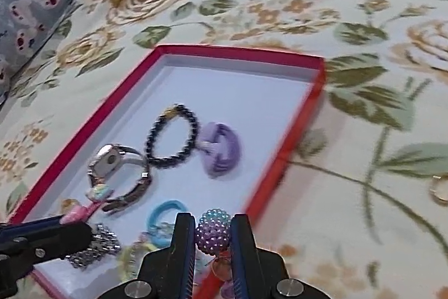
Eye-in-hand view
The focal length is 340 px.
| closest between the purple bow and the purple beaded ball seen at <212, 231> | purple beaded ball |
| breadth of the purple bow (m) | 0.033 |
